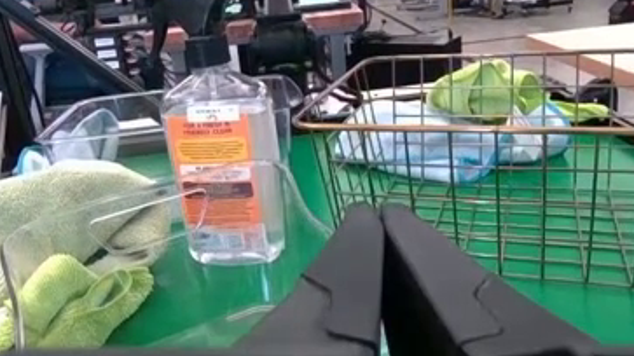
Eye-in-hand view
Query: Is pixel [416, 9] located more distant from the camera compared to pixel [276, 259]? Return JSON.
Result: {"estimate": true}
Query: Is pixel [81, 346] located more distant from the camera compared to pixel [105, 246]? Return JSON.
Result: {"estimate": false}
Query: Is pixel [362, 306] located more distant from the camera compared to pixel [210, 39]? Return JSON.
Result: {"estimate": false}
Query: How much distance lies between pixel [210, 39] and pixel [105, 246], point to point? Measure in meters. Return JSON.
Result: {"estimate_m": 0.180}
